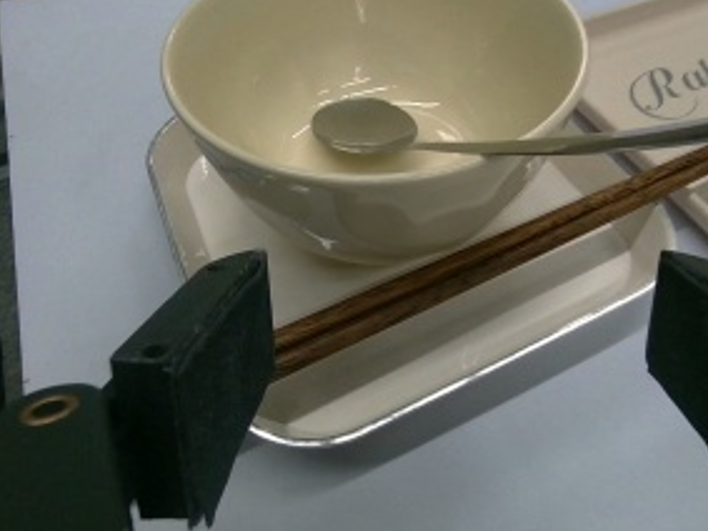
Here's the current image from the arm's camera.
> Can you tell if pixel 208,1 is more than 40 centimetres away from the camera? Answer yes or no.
no
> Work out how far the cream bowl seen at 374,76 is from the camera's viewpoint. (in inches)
Its depth is about 8.4 inches.
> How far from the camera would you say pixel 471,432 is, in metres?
I'd say 0.153 metres.
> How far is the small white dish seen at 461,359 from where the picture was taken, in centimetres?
That's 16.4 centimetres.
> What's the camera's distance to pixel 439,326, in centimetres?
Approximately 17.1 centimetres.
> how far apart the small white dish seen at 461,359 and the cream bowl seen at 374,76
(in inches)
It comes to 4.6 inches.
